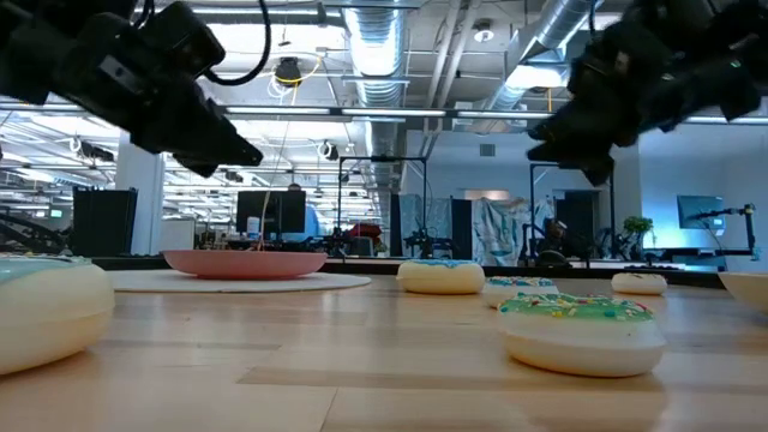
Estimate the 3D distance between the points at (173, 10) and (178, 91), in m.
0.074
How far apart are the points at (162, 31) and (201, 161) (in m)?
0.101
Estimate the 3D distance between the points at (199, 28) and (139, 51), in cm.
4.8
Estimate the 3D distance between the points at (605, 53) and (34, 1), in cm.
48.5
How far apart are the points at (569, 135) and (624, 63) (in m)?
0.072
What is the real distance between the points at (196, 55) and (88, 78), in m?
0.120
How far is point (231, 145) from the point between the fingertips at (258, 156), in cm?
2.2
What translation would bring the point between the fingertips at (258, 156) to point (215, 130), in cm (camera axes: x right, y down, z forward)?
-3.0, -1.9, -1.2
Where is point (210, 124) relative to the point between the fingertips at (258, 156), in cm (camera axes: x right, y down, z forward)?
-3.4, -2.3, -1.1
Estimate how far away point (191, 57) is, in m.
0.327
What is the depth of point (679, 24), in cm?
37.7
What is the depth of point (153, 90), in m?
0.281
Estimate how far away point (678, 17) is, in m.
0.377
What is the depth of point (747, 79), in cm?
36.7
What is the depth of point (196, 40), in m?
0.317
